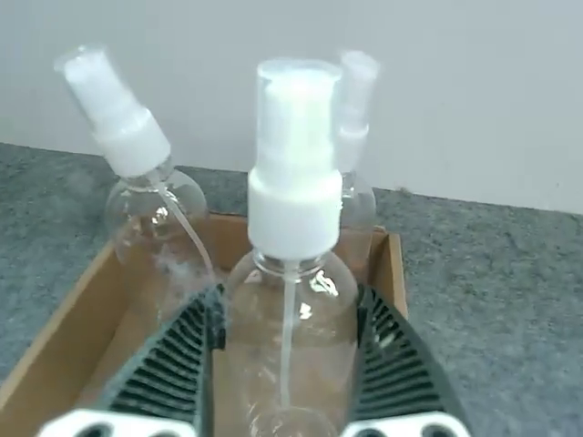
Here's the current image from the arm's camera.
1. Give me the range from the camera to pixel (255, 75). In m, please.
approx. 0.291 meters
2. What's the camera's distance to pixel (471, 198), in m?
approx. 0.318 meters
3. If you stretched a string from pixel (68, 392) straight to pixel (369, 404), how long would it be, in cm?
approx. 16.0 centimeters
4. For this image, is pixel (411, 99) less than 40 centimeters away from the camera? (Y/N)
Y
